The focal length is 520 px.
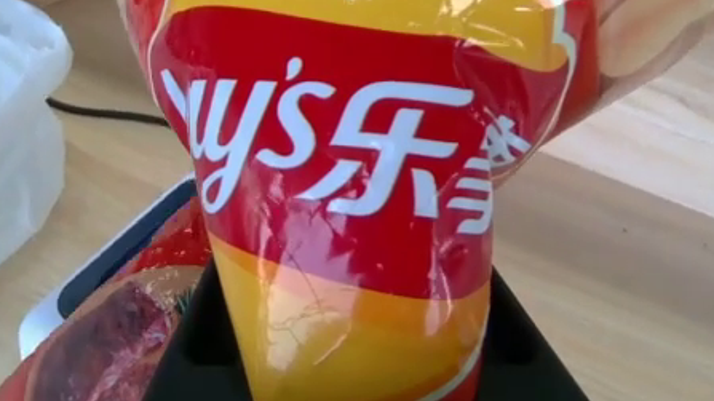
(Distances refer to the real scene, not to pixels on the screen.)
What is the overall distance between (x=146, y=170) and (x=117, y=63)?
0.148 m

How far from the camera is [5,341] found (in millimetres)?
225

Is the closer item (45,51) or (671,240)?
(45,51)

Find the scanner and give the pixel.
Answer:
(98, 286)

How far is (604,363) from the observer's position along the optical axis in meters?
0.327

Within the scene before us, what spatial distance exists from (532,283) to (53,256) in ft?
0.993

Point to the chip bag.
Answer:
(352, 181)

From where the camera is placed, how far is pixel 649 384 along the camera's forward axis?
32.5cm

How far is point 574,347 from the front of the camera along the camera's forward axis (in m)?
0.330

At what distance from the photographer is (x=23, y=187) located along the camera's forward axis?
0.777 ft

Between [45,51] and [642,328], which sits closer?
[45,51]

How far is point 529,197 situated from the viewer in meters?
0.448

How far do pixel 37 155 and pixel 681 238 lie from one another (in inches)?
18.87

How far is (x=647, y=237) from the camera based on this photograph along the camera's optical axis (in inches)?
17.53

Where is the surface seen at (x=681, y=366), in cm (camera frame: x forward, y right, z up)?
(34.6, 20.6, -10.6)

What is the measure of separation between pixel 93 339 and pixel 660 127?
0.465 meters

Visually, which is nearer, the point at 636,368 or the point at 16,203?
the point at 16,203

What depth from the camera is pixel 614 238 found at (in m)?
0.431

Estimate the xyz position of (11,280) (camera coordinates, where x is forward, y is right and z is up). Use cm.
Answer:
(24.9, -17.6, -4.1)
